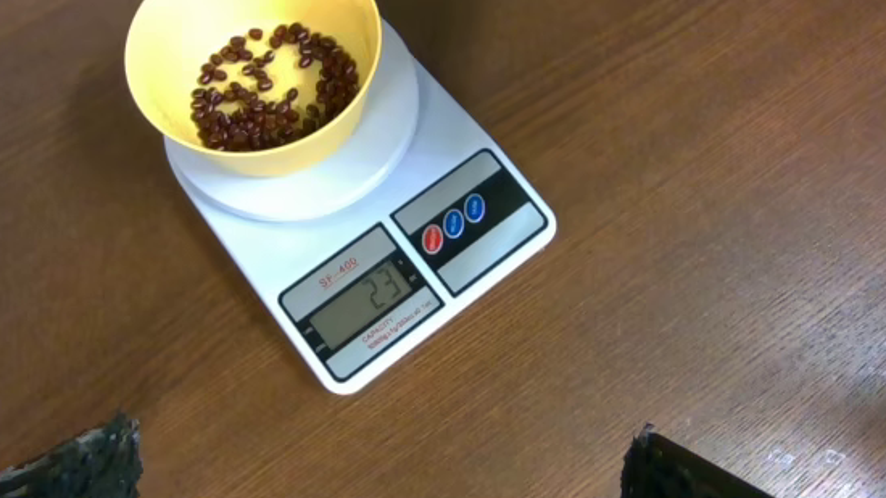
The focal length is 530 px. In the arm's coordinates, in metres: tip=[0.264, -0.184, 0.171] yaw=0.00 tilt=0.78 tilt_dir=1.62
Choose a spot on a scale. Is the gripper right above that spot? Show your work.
Scale: pixel (372, 239)
Going straight down, the gripper lands at: (405, 450)
Error right in the picture ≈ -0.016 m
Error up in the picture ≈ 0.106 m
Picture right, in the arm's axes = (cos(yaw), sin(yaw)) = (cos(0.00), sin(0.00)) = (1.000, 0.000)
Picture up, in the arm's axes = (-sin(yaw), cos(yaw)) = (0.000, 1.000)
Move = error right · picture right + error up · picture up = -0.016 · (1.000, 0.000) + 0.106 · (0.000, 1.000) = (-0.016, 0.106) m
Goal = tip + move = (0.264, -0.184) + (-0.016, 0.106) = (0.248, -0.078) m
Distance to move = √((-0.016)² + 0.106²) = 0.107 m
Lined up (within 0.02 m)? 0.107 ≥ 0.02, so no
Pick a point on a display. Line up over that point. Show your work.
Display: pixel (379, 289)
Going straight down, the gripper lands at: (405, 450)
Error right in the picture ≈ -0.013 m
Error up in the picture ≈ 0.079 m
Picture right, in the arm's axes = (cos(yaw), sin(yaw)) = (cos(0.00), sin(0.00)) = (1.000, 0.000)
Picture up, in the arm's axes = (-sin(yaw), cos(yaw)) = (0.000, 1.000)
Move = error right · picture right + error up · picture up = -0.013 · (1.000, 0.000) + 0.079 · (0.000, 1.000) = (-0.013, 0.079) m
Goal = tip + move = (0.264, -0.184) + (-0.013, 0.079) = (0.251, -0.105) m
Distance to move = √((-0.013)² + 0.079²) = 0.080 m
Lined up before moving (within 0.02 m)? 0.080 ≥ 0.02, so no
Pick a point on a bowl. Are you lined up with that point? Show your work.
Bowl: pixel (192, 13)
Going straight down, the gripper lands at: (405, 450)
Error right in the picture ≈ -0.107 m
Error up in the picture ≈ 0.211 m
Picture right, in the arm's axes = (cos(yaw), sin(yaw)) = (cos(0.00), sin(0.00)) = (1.000, 0.000)
Picture up, in the arm's axes = (-sin(yaw), cos(yaw)) = (0.000, 1.000)
Move = error right · picture right + error up · picture up = -0.107 · (1.000, 0.000) + 0.211 · (0.000, 1.000) = (-0.107, 0.211) m
Goal = tip + move = (0.264, -0.184) + (-0.107, 0.211) = (0.157, 0.027) m
Distance to move = √((-0.107)² + 0.211²) = 0.237 m
Lined up (within 0.02 m)? 0.237 ≥ 0.02, so no
